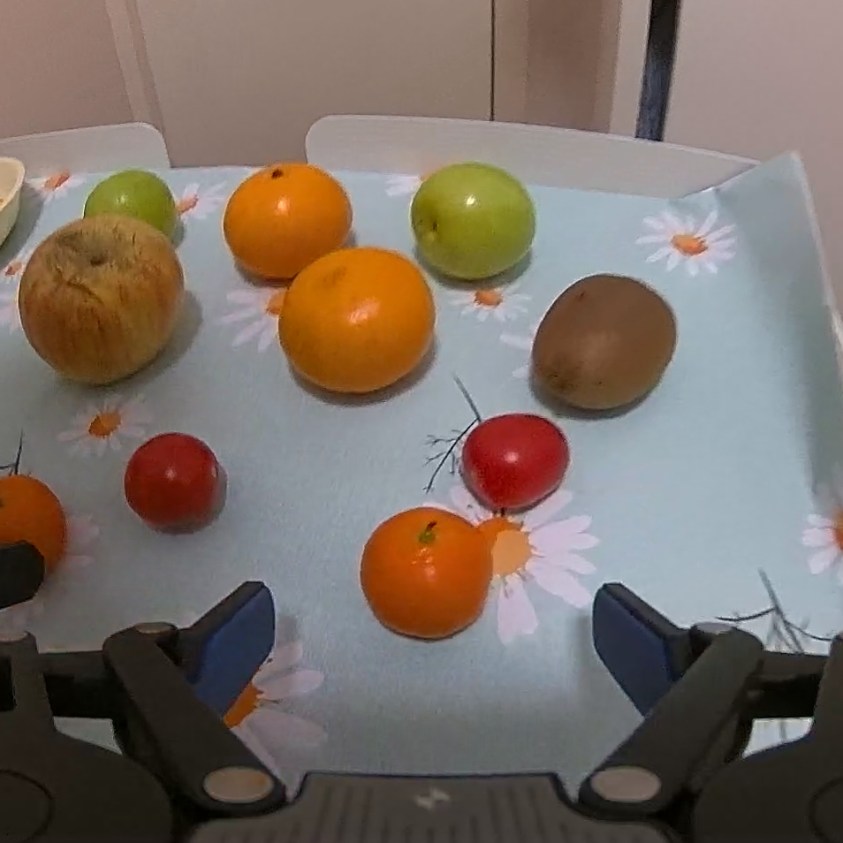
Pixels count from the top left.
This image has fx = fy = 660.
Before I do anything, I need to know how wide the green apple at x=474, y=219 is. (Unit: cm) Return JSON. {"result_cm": 5.5}
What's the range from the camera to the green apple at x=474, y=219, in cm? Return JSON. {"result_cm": 26.7}
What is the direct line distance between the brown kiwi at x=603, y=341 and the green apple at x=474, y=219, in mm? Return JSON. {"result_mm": 85}
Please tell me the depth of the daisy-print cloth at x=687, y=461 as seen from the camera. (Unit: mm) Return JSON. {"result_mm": 224}
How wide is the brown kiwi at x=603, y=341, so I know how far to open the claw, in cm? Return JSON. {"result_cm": 5.1}
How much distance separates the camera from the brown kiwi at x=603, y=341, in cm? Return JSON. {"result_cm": 22.2}
